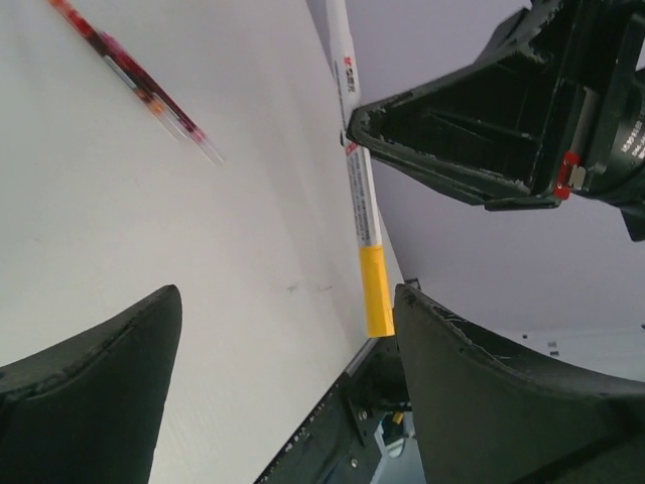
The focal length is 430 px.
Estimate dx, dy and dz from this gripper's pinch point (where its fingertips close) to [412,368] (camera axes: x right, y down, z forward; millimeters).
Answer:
(38, 18, -23)

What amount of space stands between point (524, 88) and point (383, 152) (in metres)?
0.07

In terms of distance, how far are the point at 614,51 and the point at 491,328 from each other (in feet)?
2.31

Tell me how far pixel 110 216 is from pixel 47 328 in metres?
0.09

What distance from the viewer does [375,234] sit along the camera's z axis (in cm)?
19.3

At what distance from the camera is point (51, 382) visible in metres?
0.07

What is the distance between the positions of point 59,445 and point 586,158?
205 mm

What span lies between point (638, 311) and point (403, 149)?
728mm

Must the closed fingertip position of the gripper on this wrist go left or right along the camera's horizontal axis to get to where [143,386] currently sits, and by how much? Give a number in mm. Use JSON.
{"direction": "left", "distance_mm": 33}

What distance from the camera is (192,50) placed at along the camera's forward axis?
435mm

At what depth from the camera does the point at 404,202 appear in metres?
0.83

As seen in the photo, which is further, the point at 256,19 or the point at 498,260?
the point at 498,260

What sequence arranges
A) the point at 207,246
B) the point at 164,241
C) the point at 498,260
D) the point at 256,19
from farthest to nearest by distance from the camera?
the point at 498,260, the point at 256,19, the point at 207,246, the point at 164,241

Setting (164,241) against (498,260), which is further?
(498,260)

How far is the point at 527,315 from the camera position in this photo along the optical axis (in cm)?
79.5

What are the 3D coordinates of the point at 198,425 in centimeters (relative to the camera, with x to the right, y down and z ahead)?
(-9.3, 13.5, 31.3)

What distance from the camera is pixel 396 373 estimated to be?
1.786 feet

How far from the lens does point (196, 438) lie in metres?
0.31

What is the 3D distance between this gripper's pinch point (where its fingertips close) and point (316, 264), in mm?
392

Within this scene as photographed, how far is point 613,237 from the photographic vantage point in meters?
0.72

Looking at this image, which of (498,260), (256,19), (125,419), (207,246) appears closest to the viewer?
(125,419)

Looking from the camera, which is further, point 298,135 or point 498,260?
point 498,260

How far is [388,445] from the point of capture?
561 millimetres

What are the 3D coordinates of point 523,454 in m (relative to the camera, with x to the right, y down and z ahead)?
(0.031, 0.033, 0.069)

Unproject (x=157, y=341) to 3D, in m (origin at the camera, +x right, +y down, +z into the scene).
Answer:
(-0.047, 0.028, 0.119)

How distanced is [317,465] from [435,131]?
1.166 ft

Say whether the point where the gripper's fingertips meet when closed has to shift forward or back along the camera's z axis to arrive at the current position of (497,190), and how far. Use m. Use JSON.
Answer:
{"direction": "forward", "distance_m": 0.050}
